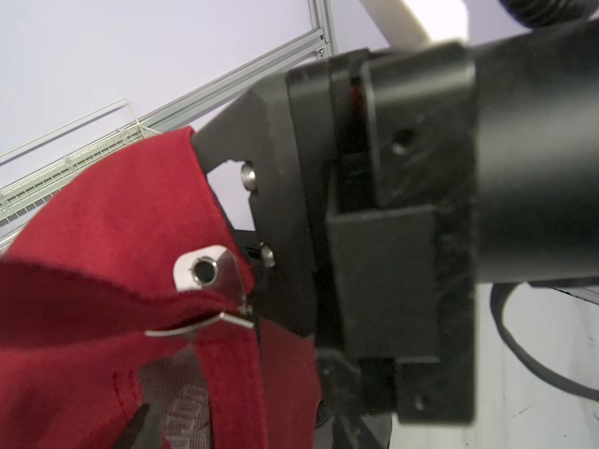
Q1. How long would a straight line from pixel (223, 70) to pixel (66, 220) be? (Unit: millimetres) Reply in plain English.
A1. I get 598 mm.

Q2. How long would a straight line from pixel (185, 30) to pixel (119, 53) be? (Unit: millimetres) Reply in plain English.
A2. I get 119 mm.

Q3. How long would a straight line from pixel (309, 71) to pixel (556, 173) be? (Unit: millimetres) Reply in plain English.
A3. I get 50 mm.

Q4. Tell me whether pixel (556, 173) is closer to the camera than pixel (223, 70). Return a boolean.
A4. true

Q5. Guess how far pixel (185, 30) is from the lens. (Unit: millimetres) Reply in plain English.
A5. 556 mm, roughly.

